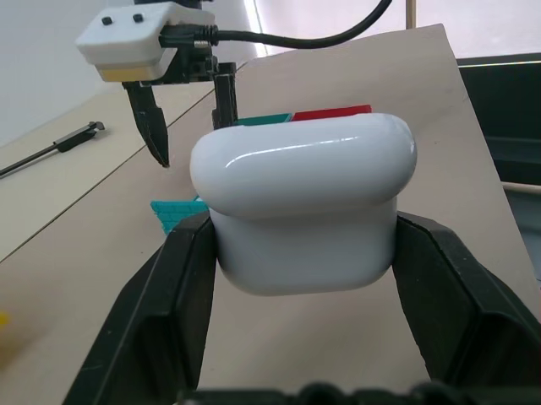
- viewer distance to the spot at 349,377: 0.119 m.
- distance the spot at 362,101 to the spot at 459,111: 0.106 m.
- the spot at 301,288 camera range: 0.090 m.
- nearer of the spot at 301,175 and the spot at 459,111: The spot at 301,175.
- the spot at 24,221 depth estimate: 0.331 m.
